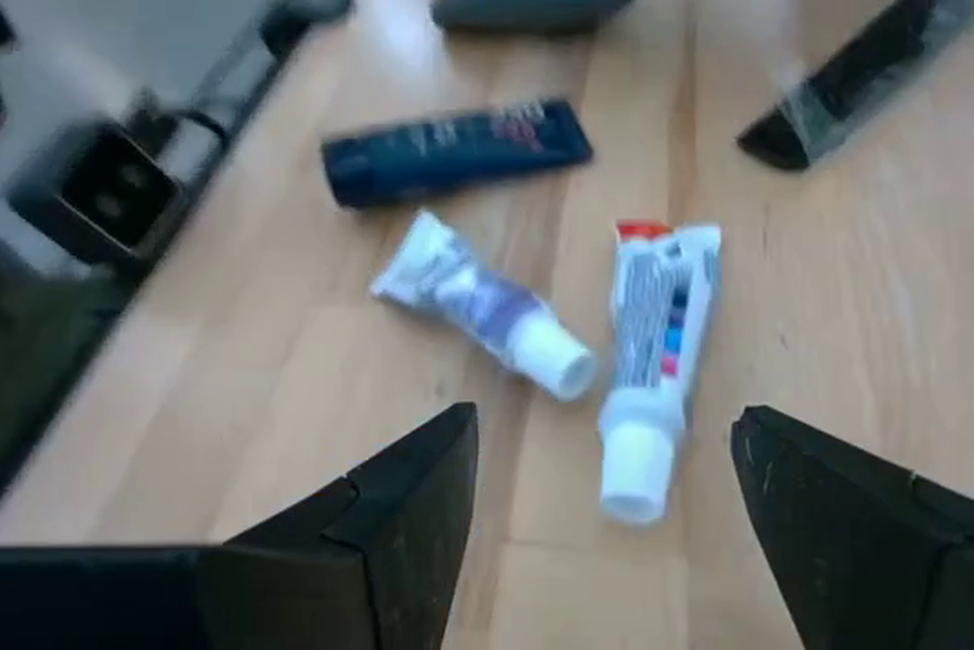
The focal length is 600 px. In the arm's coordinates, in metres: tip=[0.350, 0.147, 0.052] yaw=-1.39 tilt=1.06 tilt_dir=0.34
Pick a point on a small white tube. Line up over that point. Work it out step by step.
Small white tube: pixel (666, 258)
Spot straight below the gripper: (640, 514)
Error right in the image: about 0.016 m
Error up in the image: about 0.077 m
Image right, in the arm's axes = (cos(yaw), sin(yaw)) = (cos(-1.39), sin(-1.39)) = (0.180, -0.984)
Image up, in the arm's axes = (-sin(yaw), cos(yaw)) = (0.984, 0.180)
Move = error right * image right + error up * image up = 0.016 * (0.180, -0.984) + 0.077 * (0.984, 0.180) = (0.079, -0.002) m
Target = tip + move = (0.350, 0.147) + (0.079, -0.002) = (0.429, 0.145) m
Length of the move = sqrt(0.079^2 + (-0.002)^2) = 0.079 m
Already lined up (within 0.02 m)? 0.079 >= 0.02, so no
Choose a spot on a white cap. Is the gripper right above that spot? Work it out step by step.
White cap: pixel (639, 446)
Spot straight below the gripper: (640, 514)
Error right in the image: about 0.002 m
Error up in the image: about 0.014 m
Image right, in the arm's axes = (cos(yaw), sin(yaw)) = (cos(-1.39), sin(-1.39)) = (0.180, -0.984)
Image up, in the arm's axes = (-sin(yaw), cos(yaw)) = (0.984, 0.180)
Move = error right * image right + error up * image up = 0.002 * (0.180, -0.984) + 0.014 * (0.984, 0.180) = (0.014, 0.001) m
Target = tip + move = (0.350, 0.147) + (0.014, 0.001) = (0.364, 0.148) m
Length of the move = sqrt(0.014^2 + 0.001^2) = 0.014 m
Lined up (within 0.02 m)? 0.014 < 0.02, so yes
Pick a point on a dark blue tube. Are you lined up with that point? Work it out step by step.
Dark blue tube: pixel (391, 165)
Spot straight below the gripper: (640, 514)
Error right in the image: about -0.078 m
Error up in the image: about 0.132 m
Image right, in the arm's axes = (cos(yaw), sin(yaw)) = (cos(-1.39), sin(-1.39)) = (0.180, -0.984)
Image up, in the arm's axes = (-sin(yaw), cos(yaw)) = (0.984, 0.180)
Move = error right * image right + error up * image up = -0.078 * (0.180, -0.984) + 0.132 * (0.984, 0.180) = (0.116, 0.101) m
Target = tip + move = (0.350, 0.147) + (0.116, 0.101) = (0.466, 0.248) m
Length of the move = sqrt(0.116^2 + 0.101^2) = 0.154 m
Lined up (within 0.02 m)? 0.154 >= 0.02, so no
